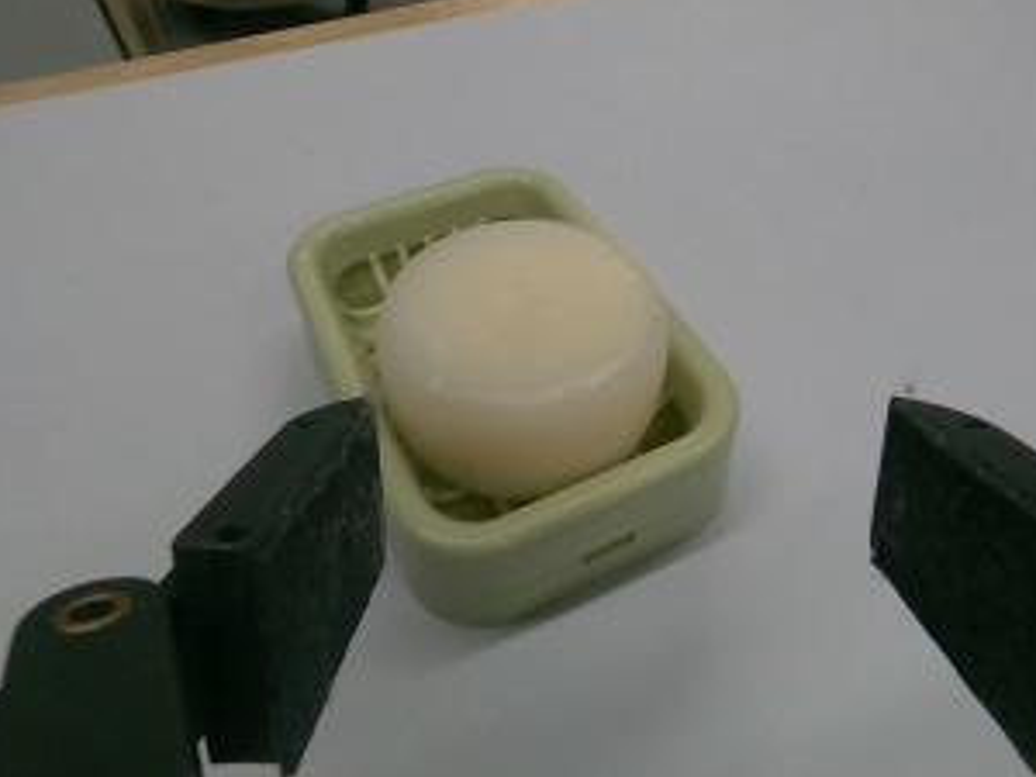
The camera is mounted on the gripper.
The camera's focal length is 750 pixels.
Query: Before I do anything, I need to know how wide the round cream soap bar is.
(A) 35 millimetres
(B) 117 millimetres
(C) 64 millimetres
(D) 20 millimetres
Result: C
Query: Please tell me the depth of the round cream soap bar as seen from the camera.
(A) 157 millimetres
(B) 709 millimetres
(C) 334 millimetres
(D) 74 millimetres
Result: A
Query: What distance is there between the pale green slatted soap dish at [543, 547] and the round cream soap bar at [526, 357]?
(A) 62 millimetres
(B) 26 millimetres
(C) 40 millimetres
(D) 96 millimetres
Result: C
